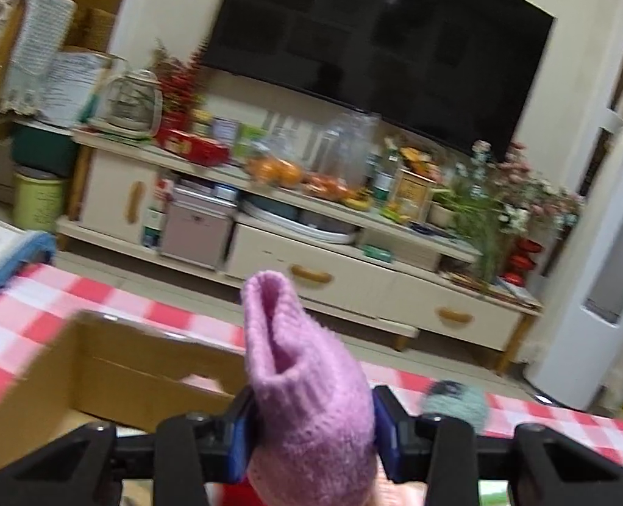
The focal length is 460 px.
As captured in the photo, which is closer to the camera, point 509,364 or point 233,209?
point 233,209

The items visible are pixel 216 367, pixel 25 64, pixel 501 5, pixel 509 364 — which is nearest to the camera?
pixel 216 367

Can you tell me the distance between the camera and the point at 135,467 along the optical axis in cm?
8.6

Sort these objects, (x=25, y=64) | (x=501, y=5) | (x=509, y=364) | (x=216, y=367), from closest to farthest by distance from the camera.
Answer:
(x=216, y=367)
(x=25, y=64)
(x=501, y=5)
(x=509, y=364)

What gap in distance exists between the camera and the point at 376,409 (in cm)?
12.1

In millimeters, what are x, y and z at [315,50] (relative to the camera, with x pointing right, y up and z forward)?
(11, 676, 1412)

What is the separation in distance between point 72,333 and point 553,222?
1665 mm

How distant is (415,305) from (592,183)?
0.81 meters

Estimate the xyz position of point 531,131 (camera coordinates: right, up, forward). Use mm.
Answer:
(833, 478, 1553)

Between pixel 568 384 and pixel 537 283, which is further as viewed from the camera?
pixel 537 283

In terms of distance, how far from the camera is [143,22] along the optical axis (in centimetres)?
140.4

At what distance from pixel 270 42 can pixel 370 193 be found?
61.1 centimetres

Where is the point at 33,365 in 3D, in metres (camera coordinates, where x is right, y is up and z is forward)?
(-0.157, -0.060, 0.216)

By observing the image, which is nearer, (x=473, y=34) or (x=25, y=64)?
(x=25, y=64)

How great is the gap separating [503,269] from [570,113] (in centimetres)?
69.3

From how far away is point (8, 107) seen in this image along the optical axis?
1120 mm

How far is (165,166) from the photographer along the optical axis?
128.0cm

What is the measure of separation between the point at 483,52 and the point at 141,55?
47.06 inches

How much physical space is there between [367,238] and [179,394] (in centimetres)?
115.8

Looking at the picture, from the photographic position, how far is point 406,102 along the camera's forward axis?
4.827 ft

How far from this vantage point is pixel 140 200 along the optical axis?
1.33 metres

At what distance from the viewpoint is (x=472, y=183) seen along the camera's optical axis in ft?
5.04

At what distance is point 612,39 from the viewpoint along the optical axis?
1424mm
